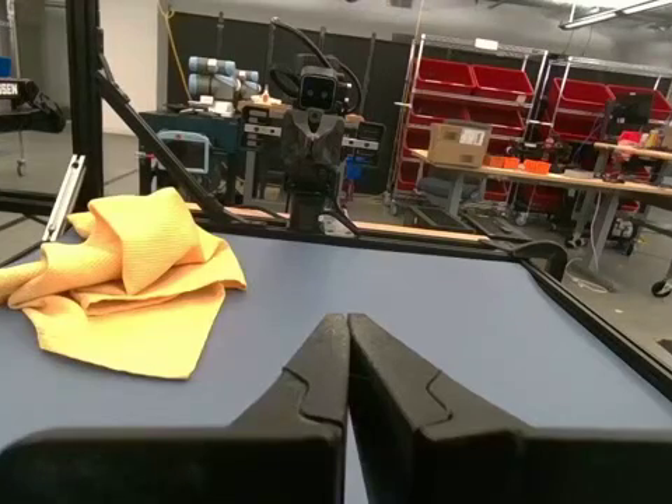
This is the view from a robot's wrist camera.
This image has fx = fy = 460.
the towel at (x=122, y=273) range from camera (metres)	0.45
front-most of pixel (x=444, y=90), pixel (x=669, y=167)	pixel (x=669, y=167)
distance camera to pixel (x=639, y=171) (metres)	3.61
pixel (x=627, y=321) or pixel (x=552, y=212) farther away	pixel (x=552, y=212)
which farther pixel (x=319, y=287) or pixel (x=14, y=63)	pixel (x=14, y=63)
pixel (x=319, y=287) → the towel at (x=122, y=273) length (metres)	0.24
